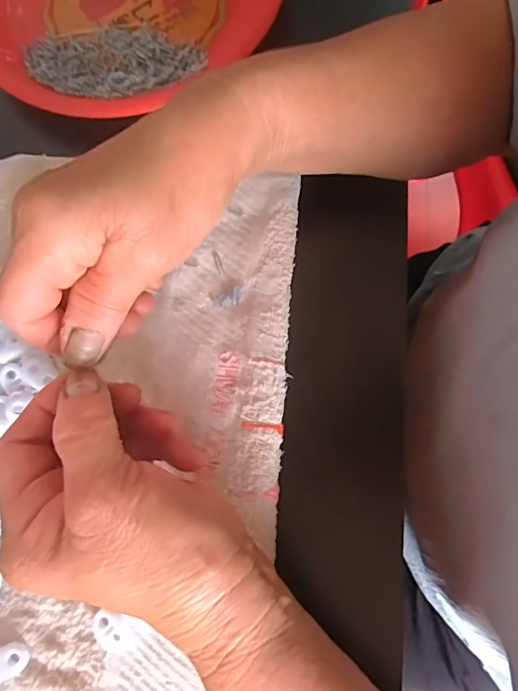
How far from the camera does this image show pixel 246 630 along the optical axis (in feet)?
0.60

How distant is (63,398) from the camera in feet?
0.67

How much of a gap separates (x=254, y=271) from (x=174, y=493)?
0.15 meters

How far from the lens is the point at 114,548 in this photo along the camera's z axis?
0.17 meters

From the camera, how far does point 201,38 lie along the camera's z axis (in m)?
0.34

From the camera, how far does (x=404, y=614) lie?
0.40 metres

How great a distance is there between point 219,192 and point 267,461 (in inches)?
5.65

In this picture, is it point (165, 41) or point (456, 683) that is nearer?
point (165, 41)

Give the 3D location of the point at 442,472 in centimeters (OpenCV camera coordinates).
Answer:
(11.6, 7.9, 29.5)

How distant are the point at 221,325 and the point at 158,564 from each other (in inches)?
5.69

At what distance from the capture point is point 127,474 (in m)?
0.18

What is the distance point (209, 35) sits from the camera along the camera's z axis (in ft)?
1.13

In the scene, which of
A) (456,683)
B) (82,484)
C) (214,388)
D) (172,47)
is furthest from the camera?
(456,683)

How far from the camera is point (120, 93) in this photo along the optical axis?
1.041ft

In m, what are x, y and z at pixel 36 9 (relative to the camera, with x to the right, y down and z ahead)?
(-0.162, -0.247, 0.353)

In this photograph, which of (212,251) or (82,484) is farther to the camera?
(212,251)

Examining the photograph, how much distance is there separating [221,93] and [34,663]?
0.955ft

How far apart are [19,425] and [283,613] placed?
13.6 cm

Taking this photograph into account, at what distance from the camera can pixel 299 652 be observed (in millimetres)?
190

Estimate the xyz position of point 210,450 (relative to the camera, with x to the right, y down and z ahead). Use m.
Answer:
(-0.027, 0.059, 0.272)

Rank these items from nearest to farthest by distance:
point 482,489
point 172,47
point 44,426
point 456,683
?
point 44,426, point 482,489, point 172,47, point 456,683

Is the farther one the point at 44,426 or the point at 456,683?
the point at 456,683

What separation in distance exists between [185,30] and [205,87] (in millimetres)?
196
